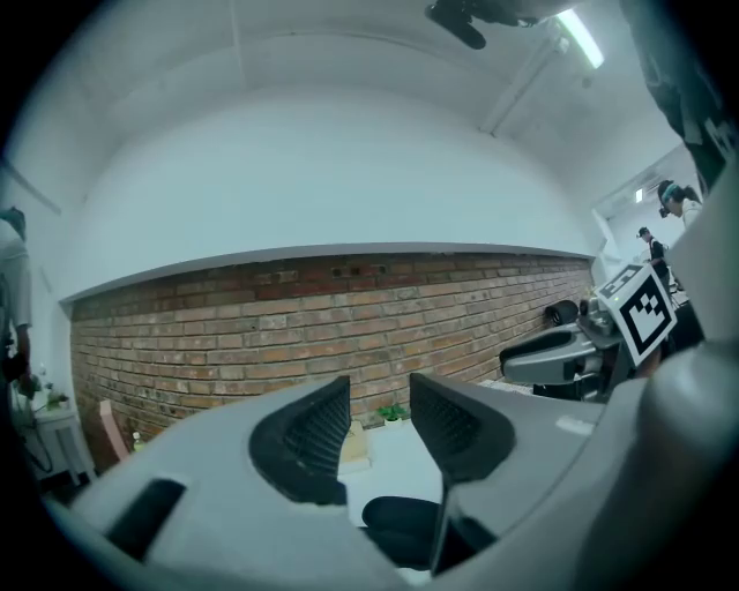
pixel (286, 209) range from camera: 56 cm
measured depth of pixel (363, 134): 74 cm
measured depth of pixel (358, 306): 68 cm
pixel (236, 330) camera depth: 56 cm
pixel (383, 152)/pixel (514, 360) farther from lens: pixel (383, 152)
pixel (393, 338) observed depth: 68 cm
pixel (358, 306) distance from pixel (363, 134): 91 cm
